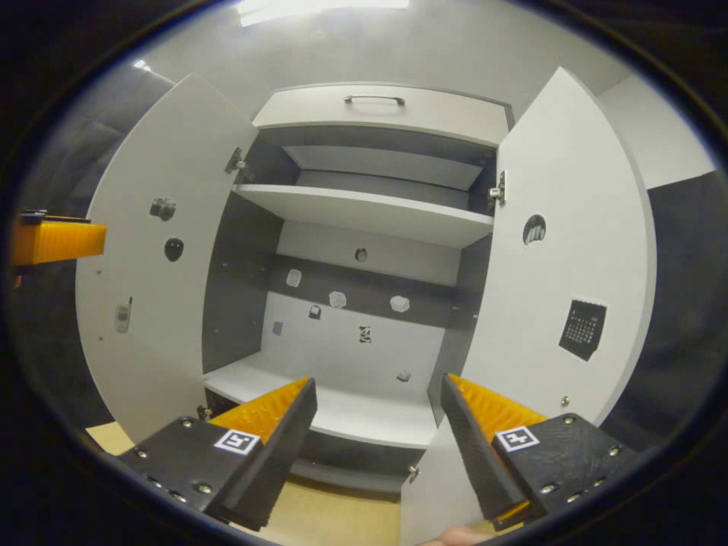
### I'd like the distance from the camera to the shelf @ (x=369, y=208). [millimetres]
Approx. 376 mm

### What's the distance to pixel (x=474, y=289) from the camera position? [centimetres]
Approx. 38.5 cm

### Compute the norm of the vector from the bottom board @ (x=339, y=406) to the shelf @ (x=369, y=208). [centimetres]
Approx. 42.7 cm

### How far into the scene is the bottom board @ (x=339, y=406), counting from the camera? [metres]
Approx. 0.424 m

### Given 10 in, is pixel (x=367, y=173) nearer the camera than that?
No

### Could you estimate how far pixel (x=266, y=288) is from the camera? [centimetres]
Approx. 53.9 cm

